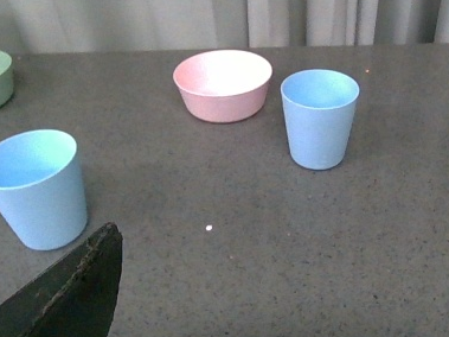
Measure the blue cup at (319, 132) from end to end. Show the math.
Physical size ≈ 10.4 cm
Opposite edges: (319, 70), (319, 169)
Size in the image = 169 - 70 = 99 px
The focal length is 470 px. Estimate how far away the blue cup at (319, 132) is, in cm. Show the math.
Distance = focal length * physical size / size in the image = 470 * 10.4 / 99 = 49.4 cm
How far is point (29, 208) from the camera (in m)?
0.371
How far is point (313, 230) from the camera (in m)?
0.418
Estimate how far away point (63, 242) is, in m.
0.405
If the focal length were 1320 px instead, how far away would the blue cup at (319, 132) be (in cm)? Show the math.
Distance = focal length * physical size / size in the image = 1320 * 10.4 / 99 = 138.7 cm
